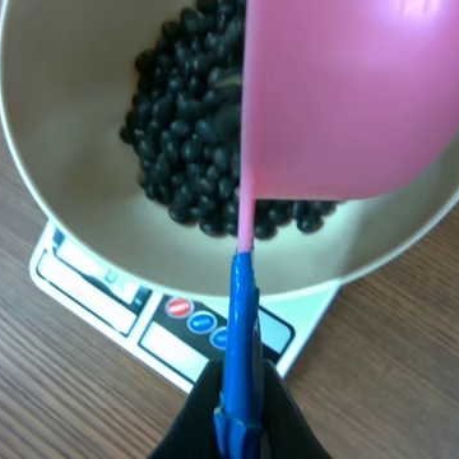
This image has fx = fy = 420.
[INFO] wrist frame vert delta from the gripper axis to the pink scoop: Up 66 mm
[INFO] gripper advance to level with the pink scoop: 13 mm
[INFO] the bowl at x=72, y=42 distance (gripper tips): 147 mm
[INFO] sideways offset of the scale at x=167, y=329 from fingertips: Left 39 mm
